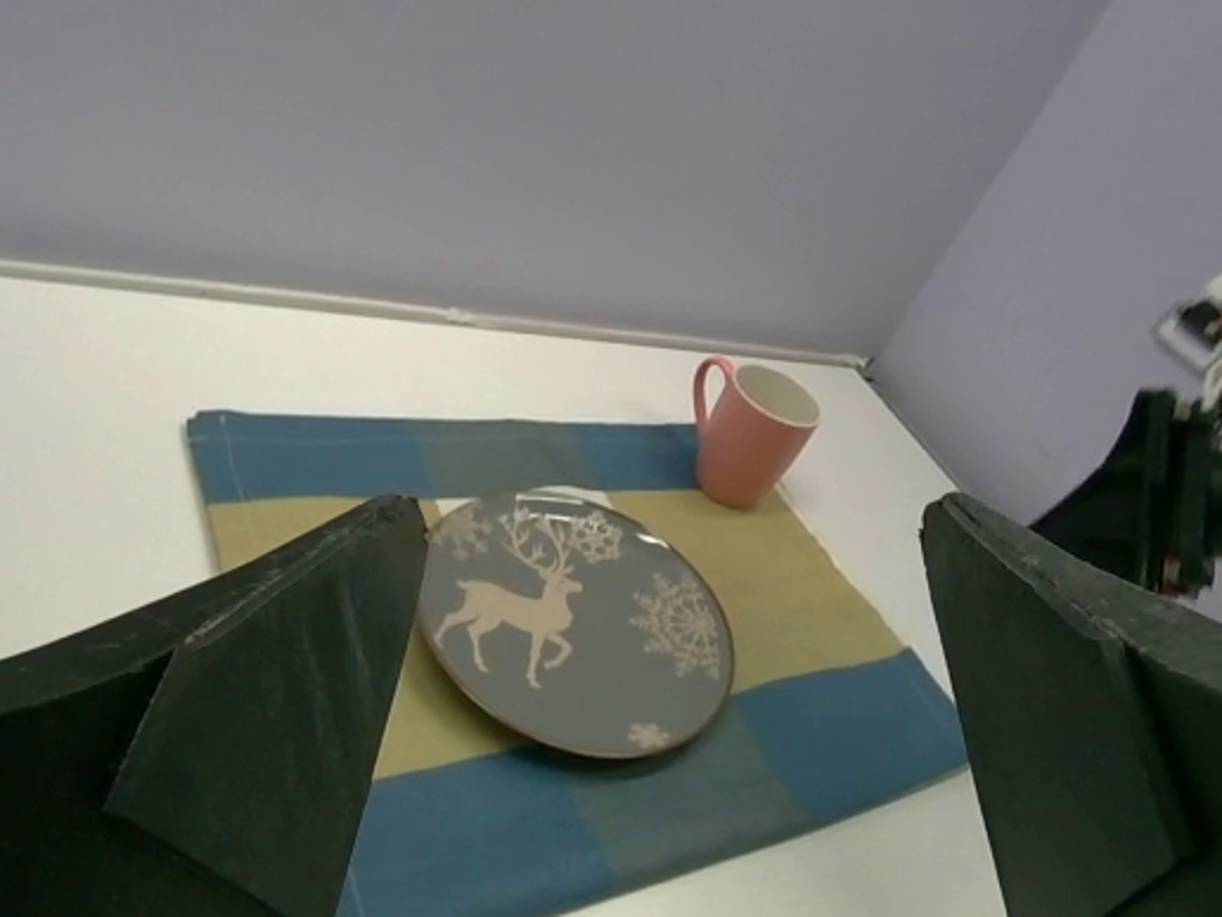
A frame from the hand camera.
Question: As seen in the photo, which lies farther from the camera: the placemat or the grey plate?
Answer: grey plate

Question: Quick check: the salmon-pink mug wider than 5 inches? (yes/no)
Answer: no

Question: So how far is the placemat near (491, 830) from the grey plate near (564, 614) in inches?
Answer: 6.1

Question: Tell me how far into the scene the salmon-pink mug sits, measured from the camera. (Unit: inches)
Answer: 28.5

